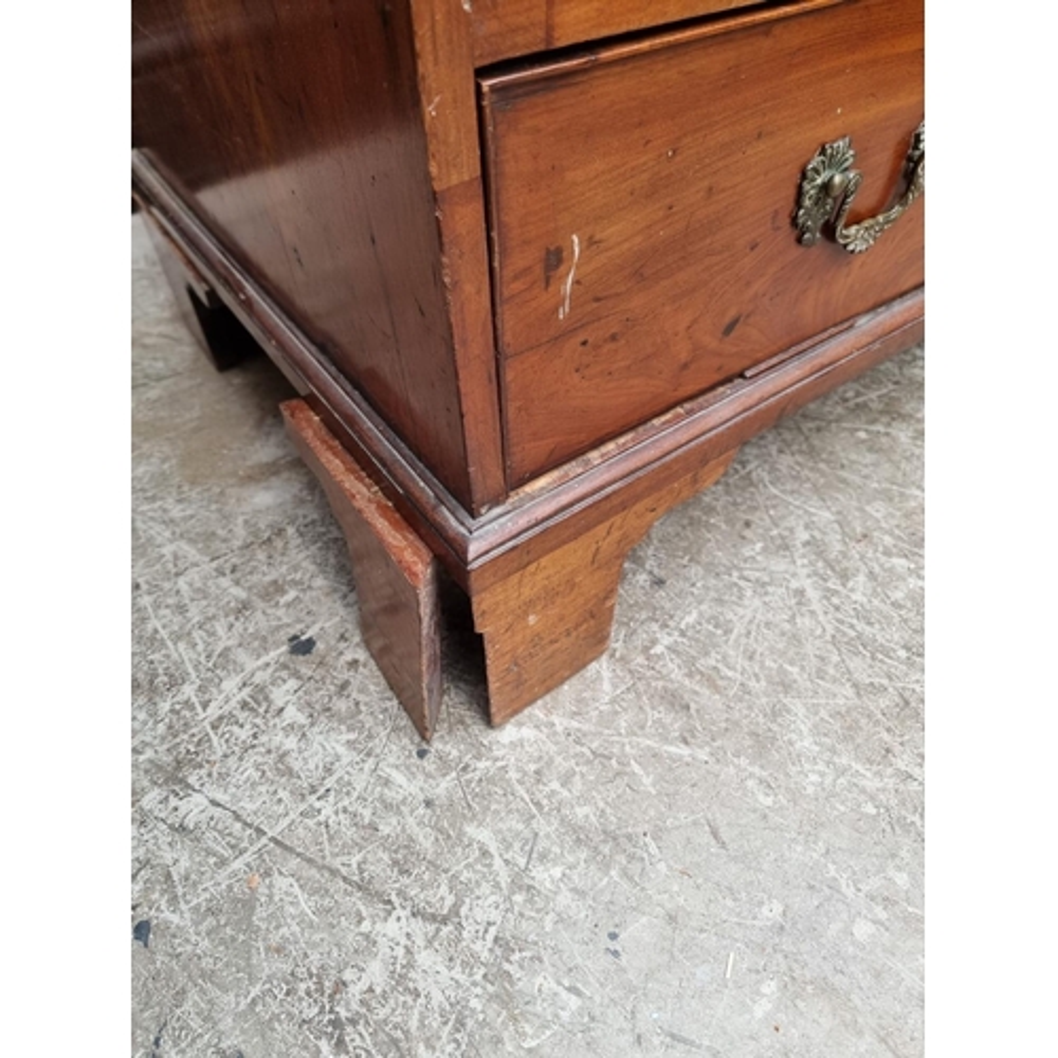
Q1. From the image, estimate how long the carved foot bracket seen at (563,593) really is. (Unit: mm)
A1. 224

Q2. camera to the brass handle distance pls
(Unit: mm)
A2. 673

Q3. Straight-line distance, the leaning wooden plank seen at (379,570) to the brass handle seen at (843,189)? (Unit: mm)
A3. 360

